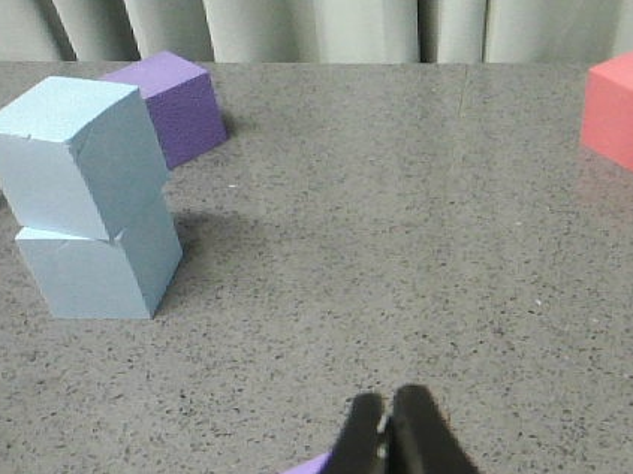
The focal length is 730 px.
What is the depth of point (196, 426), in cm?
36.8
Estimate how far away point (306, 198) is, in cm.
51.3
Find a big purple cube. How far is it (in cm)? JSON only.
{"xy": [175, 85], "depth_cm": 52.9}
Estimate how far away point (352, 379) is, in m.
0.383
